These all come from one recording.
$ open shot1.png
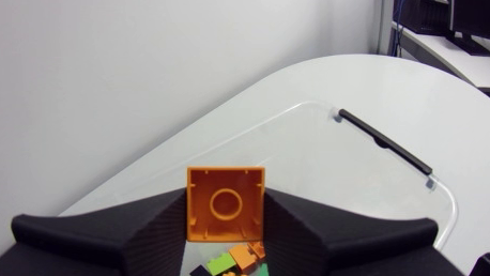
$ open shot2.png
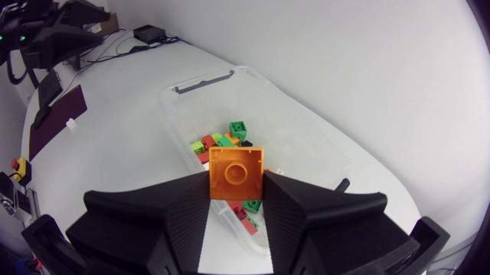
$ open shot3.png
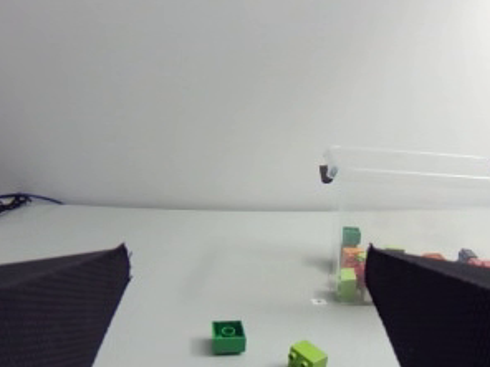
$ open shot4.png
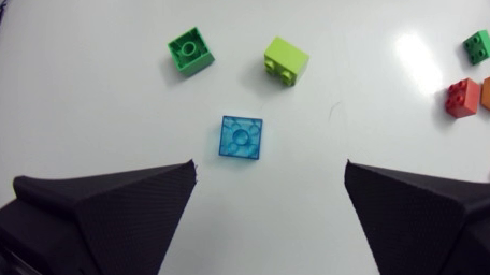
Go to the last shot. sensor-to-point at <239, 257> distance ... 8 in
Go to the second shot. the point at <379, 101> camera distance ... 15 in
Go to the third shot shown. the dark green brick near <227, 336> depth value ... 14 in
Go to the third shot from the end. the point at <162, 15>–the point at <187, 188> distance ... 44 in
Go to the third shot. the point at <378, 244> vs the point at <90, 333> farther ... The point at <378, 244>
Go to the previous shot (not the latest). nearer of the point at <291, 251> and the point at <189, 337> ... The point at <189, 337>
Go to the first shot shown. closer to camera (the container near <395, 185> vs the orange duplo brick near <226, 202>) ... The orange duplo brick
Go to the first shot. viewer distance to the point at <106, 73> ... 14 in
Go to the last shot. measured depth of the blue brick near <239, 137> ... 7 in
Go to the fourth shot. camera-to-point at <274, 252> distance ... 8 in
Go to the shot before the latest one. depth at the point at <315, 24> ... 29 in
